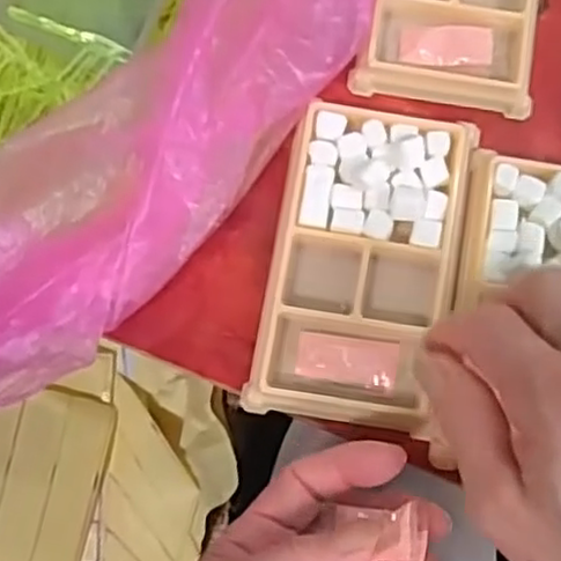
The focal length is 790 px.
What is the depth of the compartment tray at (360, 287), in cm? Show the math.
Endpoints: (395, 114), (330, 420)
Real span ≈ 13.1 cm
Apparent span = √((395 - 330)² + (420 - 114)²) = 313 px
Distance = focal length · real span / apparent span = 790 · 13.1 / 313 = 33.1 cm
